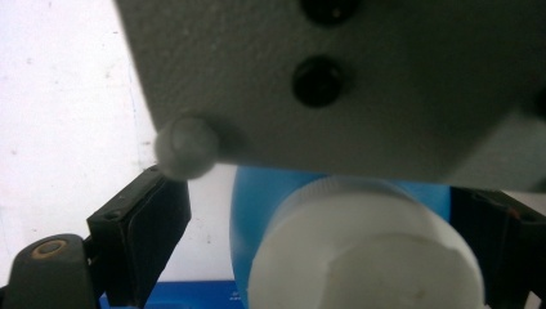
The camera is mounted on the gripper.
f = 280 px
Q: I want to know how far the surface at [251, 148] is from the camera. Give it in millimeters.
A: Maybe 61 mm.
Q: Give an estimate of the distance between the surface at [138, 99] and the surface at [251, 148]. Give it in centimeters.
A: I get 30 cm.
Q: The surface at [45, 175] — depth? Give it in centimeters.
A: It's roughly 33 cm from the lens.
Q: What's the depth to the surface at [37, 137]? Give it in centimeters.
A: 33 cm.
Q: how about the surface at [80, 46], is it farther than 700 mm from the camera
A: No.
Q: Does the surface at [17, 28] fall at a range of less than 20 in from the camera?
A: Yes.
